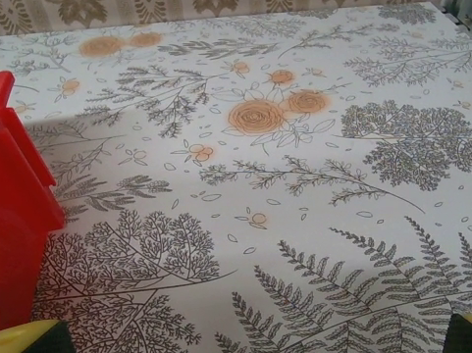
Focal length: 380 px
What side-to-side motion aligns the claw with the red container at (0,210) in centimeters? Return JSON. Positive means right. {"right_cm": -10.7}
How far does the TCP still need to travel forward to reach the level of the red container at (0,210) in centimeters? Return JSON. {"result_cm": 7.1}
